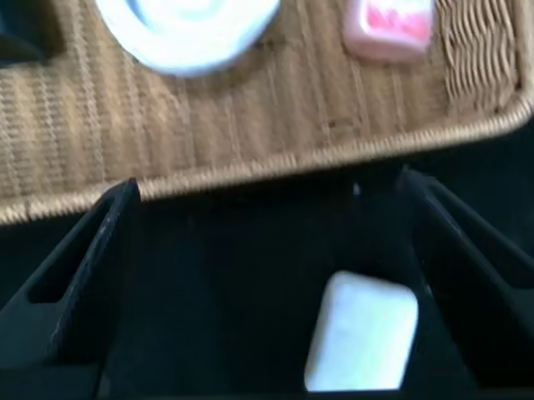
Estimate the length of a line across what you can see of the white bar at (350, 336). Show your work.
Real size ≈ 6.3 cm
Edges: (315, 328), (410, 351)
Apparent size = √((410 − 315)² + (351 − 328)²) = 98 px
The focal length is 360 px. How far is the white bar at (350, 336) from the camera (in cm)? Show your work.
Depth = focal length × real size ÷ apparent size = 360 × 6.3 ÷ 98 = 23.1 cm
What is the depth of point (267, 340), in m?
0.247
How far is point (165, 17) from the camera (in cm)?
19.9
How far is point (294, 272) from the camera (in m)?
0.248
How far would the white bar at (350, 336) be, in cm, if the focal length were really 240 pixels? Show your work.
Depth = focal length × real size ÷ apparent size = 240 × 6.3 ÷ 98 = 15.4 cm
